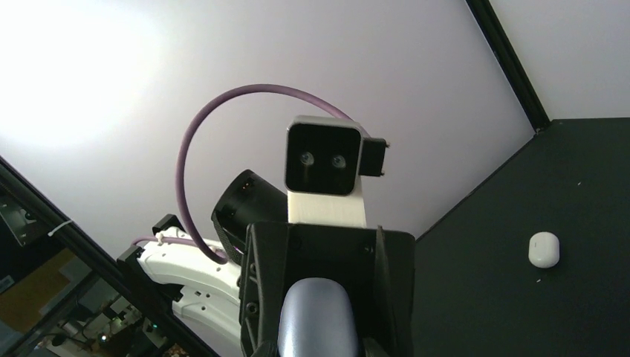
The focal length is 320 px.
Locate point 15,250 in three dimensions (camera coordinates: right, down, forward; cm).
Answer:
(-64.7, 15.4, 69.7)

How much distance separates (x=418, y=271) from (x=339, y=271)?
0.553 metres

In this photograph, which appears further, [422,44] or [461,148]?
[461,148]

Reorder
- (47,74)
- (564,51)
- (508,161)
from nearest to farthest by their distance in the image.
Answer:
(47,74) < (564,51) < (508,161)

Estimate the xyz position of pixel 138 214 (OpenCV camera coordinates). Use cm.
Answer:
(-36.5, 7.4, 67.5)

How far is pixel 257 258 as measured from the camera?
15.9 cm

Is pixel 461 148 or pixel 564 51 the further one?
pixel 461 148

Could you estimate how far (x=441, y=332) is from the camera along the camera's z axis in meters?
0.519

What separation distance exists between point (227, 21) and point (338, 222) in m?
0.601

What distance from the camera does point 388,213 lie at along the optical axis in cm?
80.9

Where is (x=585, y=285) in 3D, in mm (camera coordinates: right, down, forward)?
(375, 145, 435)

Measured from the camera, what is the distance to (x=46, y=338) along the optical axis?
28.45 inches

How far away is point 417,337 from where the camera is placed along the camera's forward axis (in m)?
0.540

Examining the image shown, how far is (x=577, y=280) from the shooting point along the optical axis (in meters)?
0.447

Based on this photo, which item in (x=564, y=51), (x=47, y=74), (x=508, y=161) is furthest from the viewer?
(x=508, y=161)

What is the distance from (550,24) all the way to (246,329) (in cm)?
82.4

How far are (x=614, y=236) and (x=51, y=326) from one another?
1090mm

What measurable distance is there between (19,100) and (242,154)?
1.378 ft

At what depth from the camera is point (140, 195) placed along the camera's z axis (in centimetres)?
67.0

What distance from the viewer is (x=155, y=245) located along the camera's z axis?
41.4 cm

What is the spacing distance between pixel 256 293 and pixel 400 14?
0.746 m

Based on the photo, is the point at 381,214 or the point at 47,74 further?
the point at 381,214

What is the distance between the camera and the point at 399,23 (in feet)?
2.411
